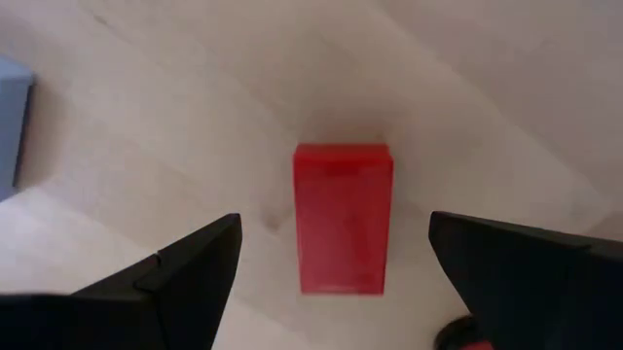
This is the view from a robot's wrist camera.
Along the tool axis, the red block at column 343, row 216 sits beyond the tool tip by 0.8 centimeters.
